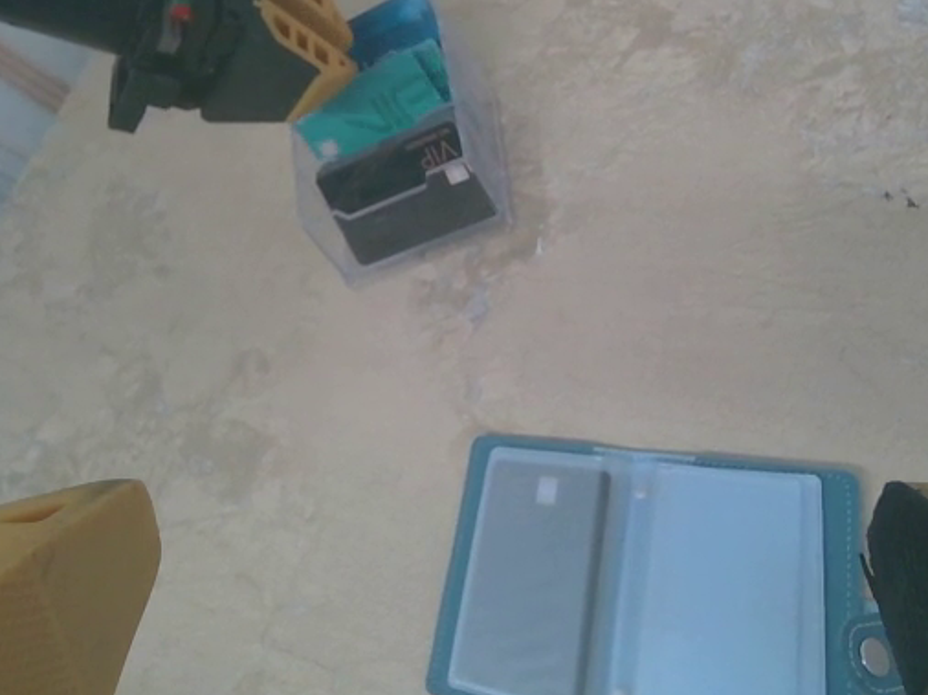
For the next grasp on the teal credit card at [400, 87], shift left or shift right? left
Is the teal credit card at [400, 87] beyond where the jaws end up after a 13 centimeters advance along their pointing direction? Yes
